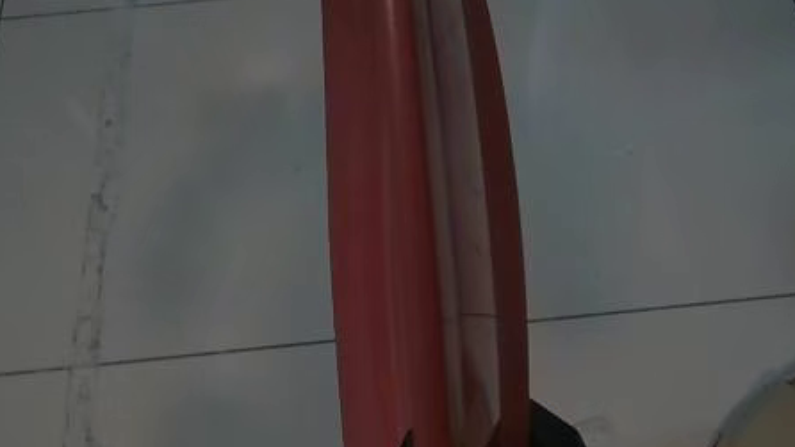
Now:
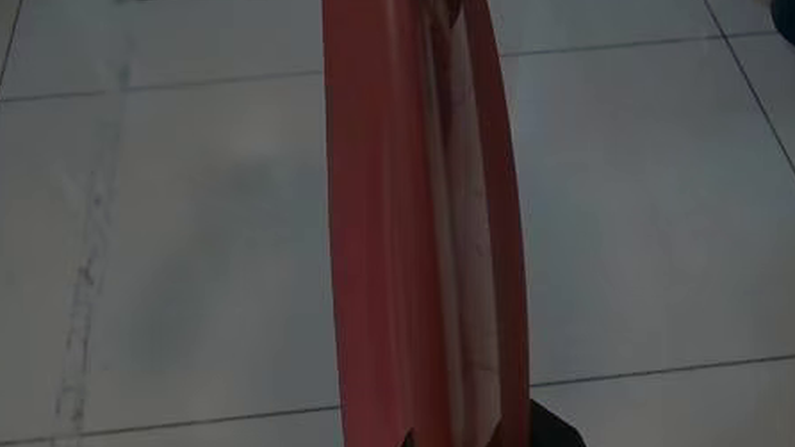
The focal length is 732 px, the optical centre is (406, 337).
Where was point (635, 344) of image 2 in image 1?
[663, 277]
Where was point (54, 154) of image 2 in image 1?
[62, 75]
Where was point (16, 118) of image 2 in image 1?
[22, 37]
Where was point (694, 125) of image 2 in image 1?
[733, 46]
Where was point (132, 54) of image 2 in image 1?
out of view
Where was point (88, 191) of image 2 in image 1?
[98, 115]
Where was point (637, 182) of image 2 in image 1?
[670, 107]
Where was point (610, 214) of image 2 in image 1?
[641, 141]
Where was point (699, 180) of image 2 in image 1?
[736, 106]
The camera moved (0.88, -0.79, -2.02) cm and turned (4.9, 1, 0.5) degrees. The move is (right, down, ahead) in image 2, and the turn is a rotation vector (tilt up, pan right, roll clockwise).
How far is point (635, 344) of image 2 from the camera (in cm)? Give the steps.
Same point in image 1: (663, 277)
Lens distortion: small
Without the rotation = (663, 277) rotated by (-4.9, -1, -0.5) degrees = (648, 338)
Shift in x = 648 - 635 = 13 px
Pixels from centre = 648 - 406 = 242 px
Depth = (focal length * move right - pixels from centre * move ahead) / shift = (732 * 0.88 - 242 * (-2.02)) / 13 = (644.16 - (-488.84)) / 13 = 1133 / 13 = 87.2 cm
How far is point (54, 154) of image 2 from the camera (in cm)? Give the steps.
Same point in image 1: (62, 75)
Lens distortion: small
Without the rotation = (62, 75) rotated by (-4.9, -1, -0.5) degrees = (54, 145)
Shift in y = 145 - 154 = -9 px, too small to triangulate
Depth by eye ~ 102.3 cm
